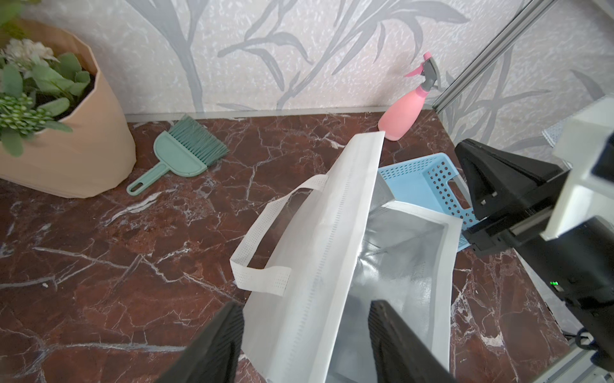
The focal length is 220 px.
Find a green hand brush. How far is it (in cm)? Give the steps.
Location: (186, 148)
Opposite edges: (155, 140), (181, 175)
Size in pixels = sqrt((181 - 155)^2 + (175 - 140)^2) = 44 px
Actual size: about 9.5 cm
Distance = focal length * actual size / size in pixels = 220 * 9.5 / 44 = 47.5 cm
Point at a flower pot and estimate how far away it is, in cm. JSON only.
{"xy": [77, 164], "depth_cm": 30.5}
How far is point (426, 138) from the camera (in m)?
0.702
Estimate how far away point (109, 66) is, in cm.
40.1
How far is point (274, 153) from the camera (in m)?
0.528
